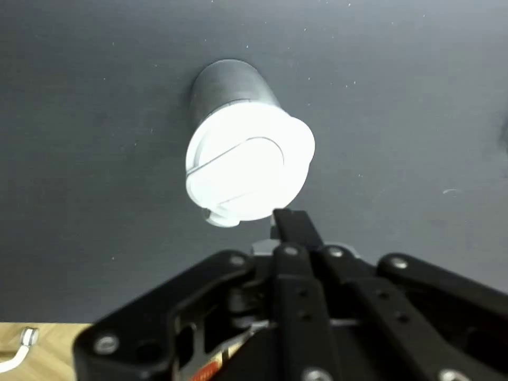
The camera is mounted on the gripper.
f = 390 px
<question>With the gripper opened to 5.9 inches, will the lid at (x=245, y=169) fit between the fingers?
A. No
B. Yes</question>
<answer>B. Yes</answer>
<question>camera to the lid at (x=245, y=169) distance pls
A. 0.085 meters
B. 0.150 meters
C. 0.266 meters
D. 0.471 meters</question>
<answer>C. 0.266 meters</answer>
